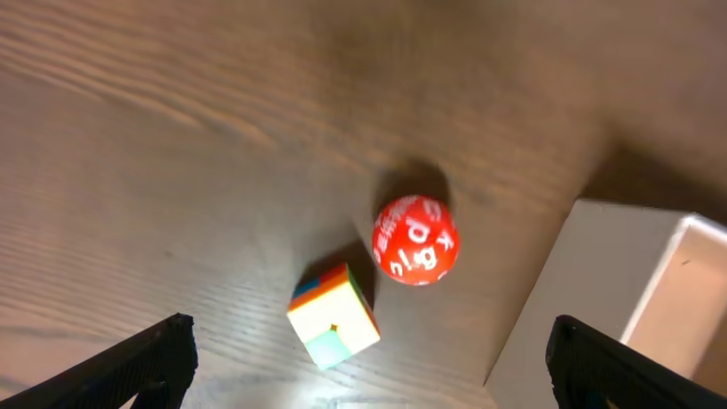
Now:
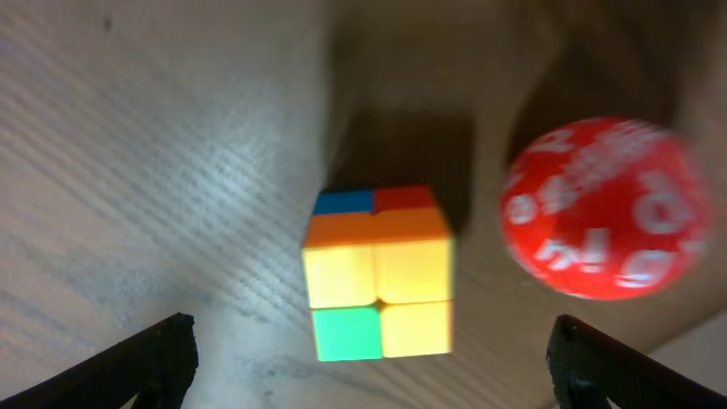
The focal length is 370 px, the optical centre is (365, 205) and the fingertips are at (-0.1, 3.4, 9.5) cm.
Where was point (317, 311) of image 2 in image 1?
[308, 344]
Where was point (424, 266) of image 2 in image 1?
[345, 298]
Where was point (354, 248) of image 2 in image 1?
[311, 301]
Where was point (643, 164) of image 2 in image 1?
[406, 215]
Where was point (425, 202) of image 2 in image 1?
[341, 270]
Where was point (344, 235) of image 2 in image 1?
[306, 299]
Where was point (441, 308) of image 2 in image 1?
[364, 316]
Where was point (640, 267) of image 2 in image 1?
[424, 258]
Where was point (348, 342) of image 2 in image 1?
[329, 354]
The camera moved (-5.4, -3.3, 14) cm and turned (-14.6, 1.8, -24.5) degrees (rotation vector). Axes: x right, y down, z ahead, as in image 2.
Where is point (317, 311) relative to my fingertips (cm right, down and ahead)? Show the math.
In image 1: (308, 344)
Lens distortion: small
Corrected for the turn = (308, 344) rotated by (14.6, -1.8, 24.5) degrees = (268, 211)
Shift in y = 211 - 311 = -100 px
Pixels from centre = 211 - 205 = 6 px
Depth = (focal length · move down - pixels from centre · move ahead) / shift = (370 · (-3.3) - 6 · 14) / (-100) = (-1221 - 84) / (-100) = -1305 / (-100) = 13.1 cm
Right of the camera = (x - centre x) · depth / focal length = (317 - 365) · 13.1 / 370 = -1.7 cm
Down from the camera = (y - centre y) · depth / focal length = (311 - 205) · 13.1 / 370 = 3.8 cm
From the fingertips = (right, down, depth) - fingertips = (-1.7, 3.8, 13.1) - (-0.1, 3.4, 9.5) = (-1.6, 0.4, 3.6) cm
Between the fingers? no
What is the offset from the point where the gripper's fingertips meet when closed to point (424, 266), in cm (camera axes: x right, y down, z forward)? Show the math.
In image 1: (345, 298)
Lens distortion: small
Corrected for the turn = (345, 298) rotated by (14.6, -1.8, 24.5) degrees = (318, 186)
Shift in x = 318 - 424 = -106 px
Pixels from centre = 318 - 365 = -47 px
Depth = (focal length · move right - pixels from centre · move ahead) / shift = (370 · (-5.4) - (-47) · 14) / (-106) = (-1998 - (-658)) / (-106) = -1340 / (-106) = 12.6 cm
Right of the camera = (x - centre x) · depth / focal length = (424 - 365) · 12.6 / 370 = 2.0 cm
Down from the camera = (y - centre y) · depth / focal length = (266 - 205) · 12.6 / 370 = 2.1 cm
From the fingertips = (right, down, depth) - fingertips = (2.0, 2.1, 12.6) - (-0.1, 3.4, 9.5) = (2.1, -1.3, 3.1) cm
Between the fingers? no
